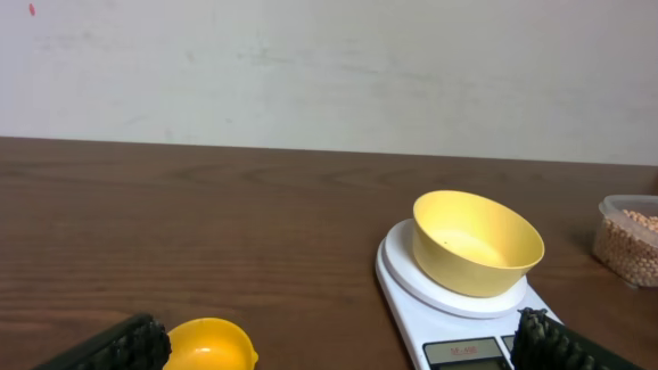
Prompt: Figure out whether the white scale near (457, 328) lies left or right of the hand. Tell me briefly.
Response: Relative to the gripper, the white scale near (457, 328) is on the right.

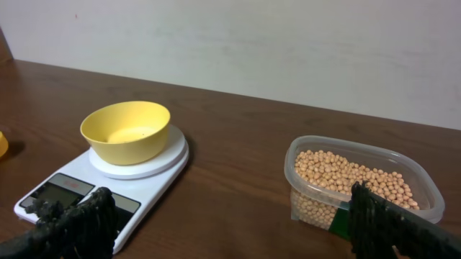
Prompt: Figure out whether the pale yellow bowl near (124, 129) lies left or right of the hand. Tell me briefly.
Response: Relative to the gripper, the pale yellow bowl near (124, 129) is on the left.

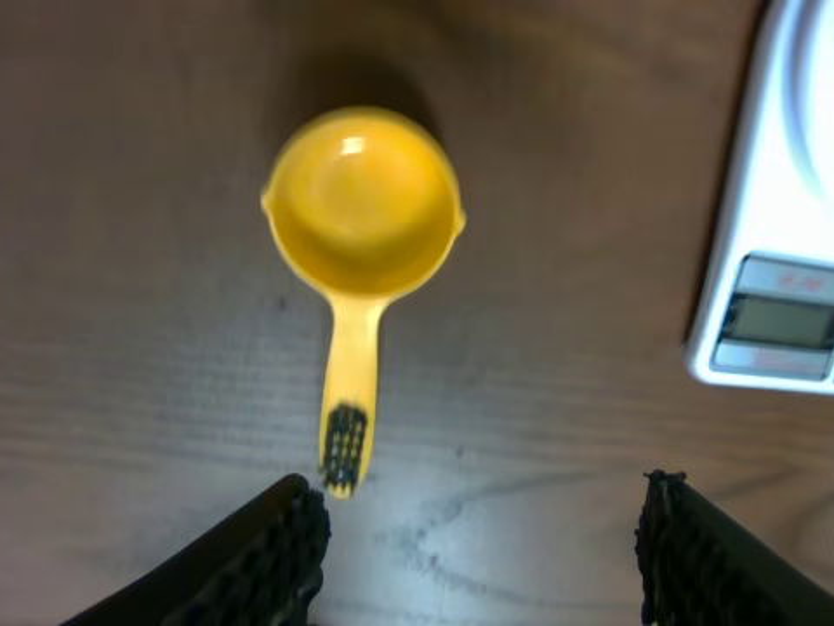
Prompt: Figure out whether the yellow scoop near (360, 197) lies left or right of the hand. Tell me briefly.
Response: Relative to the gripper, the yellow scoop near (360, 197) is on the left.

